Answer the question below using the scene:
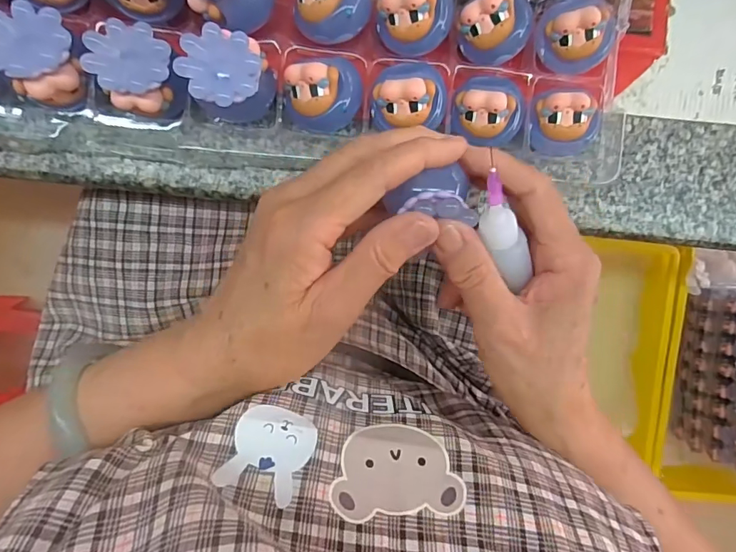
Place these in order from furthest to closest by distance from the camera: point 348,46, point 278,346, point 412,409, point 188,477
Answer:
point 348,46 → point 412,409 → point 278,346 → point 188,477

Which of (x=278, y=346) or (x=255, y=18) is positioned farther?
(x=255, y=18)

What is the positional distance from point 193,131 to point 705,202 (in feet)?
1.105

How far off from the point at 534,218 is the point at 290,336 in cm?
11.9

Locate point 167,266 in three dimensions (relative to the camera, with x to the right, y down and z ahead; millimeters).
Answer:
(-146, -8, 342)

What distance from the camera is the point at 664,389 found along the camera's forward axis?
1.052 meters

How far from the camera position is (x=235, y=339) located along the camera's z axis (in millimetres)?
194

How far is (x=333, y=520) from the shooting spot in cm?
17.1

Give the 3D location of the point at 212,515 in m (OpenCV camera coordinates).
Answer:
(-0.048, 0.073, 0.149)

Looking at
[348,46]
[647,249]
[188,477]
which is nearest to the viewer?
[188,477]

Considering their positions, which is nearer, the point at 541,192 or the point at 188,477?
the point at 188,477

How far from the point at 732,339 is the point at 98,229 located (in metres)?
1.210

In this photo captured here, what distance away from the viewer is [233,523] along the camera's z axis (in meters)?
0.148

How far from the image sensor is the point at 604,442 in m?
0.233

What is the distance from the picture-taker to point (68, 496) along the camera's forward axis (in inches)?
6.38

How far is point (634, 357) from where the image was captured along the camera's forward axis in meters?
1.096

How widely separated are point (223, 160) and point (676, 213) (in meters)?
0.297

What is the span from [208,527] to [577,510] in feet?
0.463

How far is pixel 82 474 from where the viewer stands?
0.553 ft

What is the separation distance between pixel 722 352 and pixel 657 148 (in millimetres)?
976

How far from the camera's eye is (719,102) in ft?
0.968

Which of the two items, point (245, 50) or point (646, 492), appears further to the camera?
point (646, 492)

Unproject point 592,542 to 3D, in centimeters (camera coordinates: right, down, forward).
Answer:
(8.6, 10.1, 18.0)
